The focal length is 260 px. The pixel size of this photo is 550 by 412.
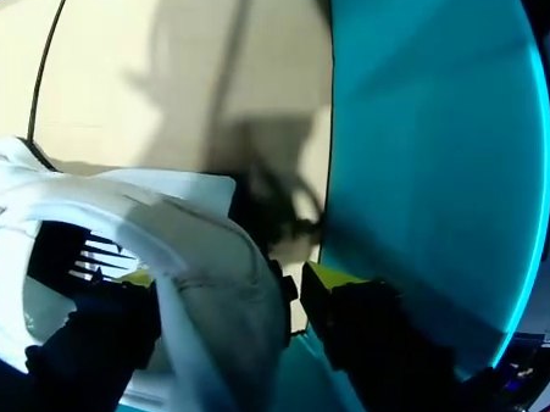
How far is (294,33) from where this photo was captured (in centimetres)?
14.6

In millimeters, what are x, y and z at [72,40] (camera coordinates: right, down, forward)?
(-142, -113, 111)

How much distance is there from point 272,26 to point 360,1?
0.06 meters

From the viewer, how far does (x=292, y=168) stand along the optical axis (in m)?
0.16

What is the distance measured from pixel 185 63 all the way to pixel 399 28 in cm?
12.4

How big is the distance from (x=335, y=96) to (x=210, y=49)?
0.09 meters

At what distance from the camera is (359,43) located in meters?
0.12

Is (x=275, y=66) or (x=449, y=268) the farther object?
(x=275, y=66)

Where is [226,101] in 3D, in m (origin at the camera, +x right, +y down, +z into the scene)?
(-0.029, -0.062, 0.144)

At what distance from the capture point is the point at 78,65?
117mm

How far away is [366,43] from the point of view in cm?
11.4

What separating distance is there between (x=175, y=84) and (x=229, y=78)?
0.03 metres

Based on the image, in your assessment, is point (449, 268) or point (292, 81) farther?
point (292, 81)

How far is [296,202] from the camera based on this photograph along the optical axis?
164mm

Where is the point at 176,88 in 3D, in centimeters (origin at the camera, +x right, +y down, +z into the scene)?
(-5.9, -7.0, 13.6)

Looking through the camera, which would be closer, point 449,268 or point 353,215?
point 449,268

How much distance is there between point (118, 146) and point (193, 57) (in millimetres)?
73

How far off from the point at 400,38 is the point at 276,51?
0.09 m

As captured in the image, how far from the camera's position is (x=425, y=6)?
2.63 inches

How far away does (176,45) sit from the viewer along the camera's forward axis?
0.13m

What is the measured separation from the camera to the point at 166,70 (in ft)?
0.43
